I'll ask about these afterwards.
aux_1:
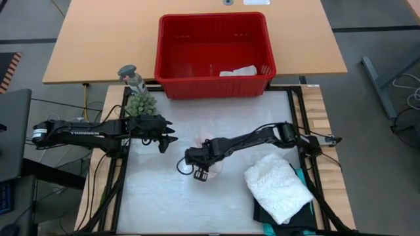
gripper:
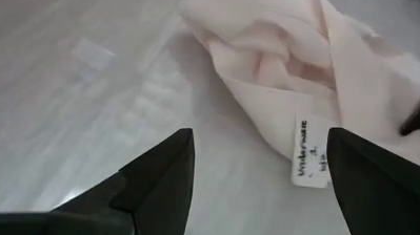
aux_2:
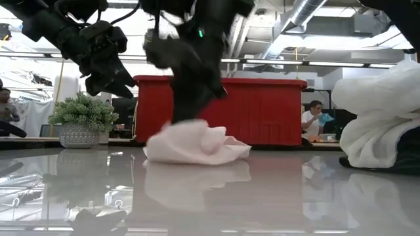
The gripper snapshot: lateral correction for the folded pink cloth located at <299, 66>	right 4.6 cm
